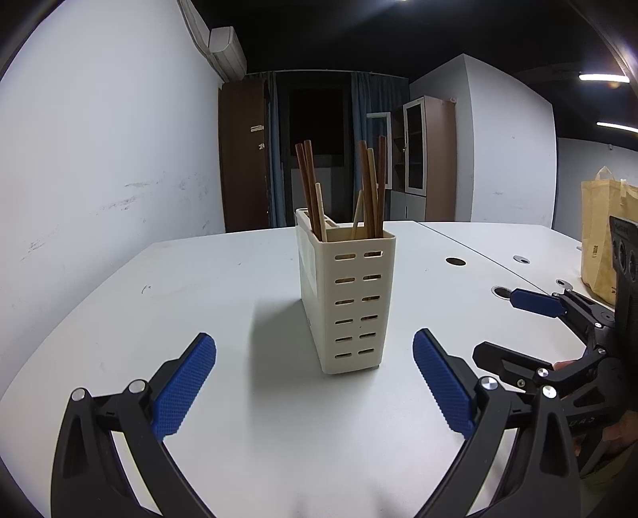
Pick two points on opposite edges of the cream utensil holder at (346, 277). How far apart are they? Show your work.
Real size ≈ 16.8 cm
Opposite edges: (345, 227), (348, 371)
Size in pixels = √((348 - 345)² + (371 - 227)²) = 144 px
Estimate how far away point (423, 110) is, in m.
1.867
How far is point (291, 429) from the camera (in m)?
0.209
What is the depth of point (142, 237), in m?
0.867
